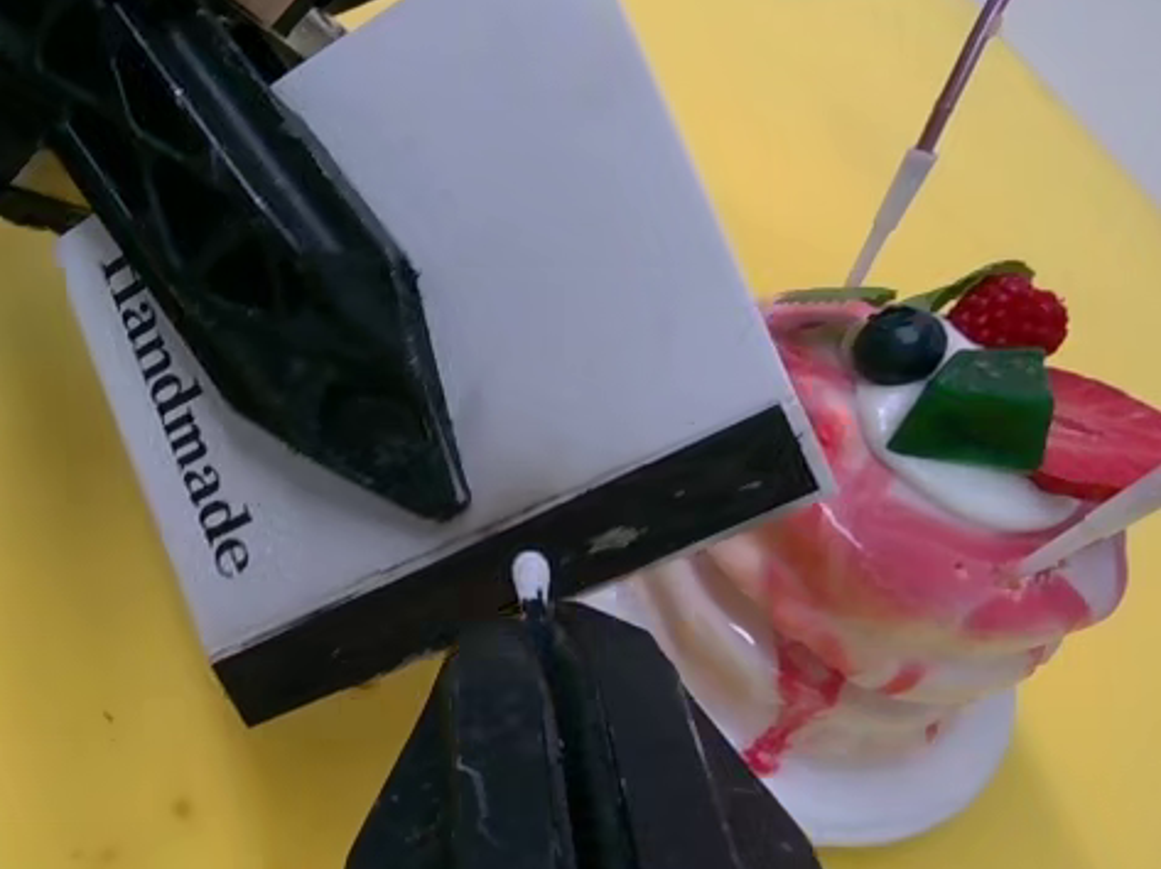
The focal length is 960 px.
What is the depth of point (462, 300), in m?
0.12
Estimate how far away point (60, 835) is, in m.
0.17
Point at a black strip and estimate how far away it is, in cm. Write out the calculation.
Location: (744, 470)
Edge pixels: (233, 698), (798, 447)
Size in the image = sqrt((798 - 233)**2 + (698 - 447)**2) = 618 px
True size ~ 7.9 cm
Depth = focal length * true size / size in the image = 960 * 7.9 / 618 = 12.3 cm
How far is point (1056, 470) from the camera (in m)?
0.16
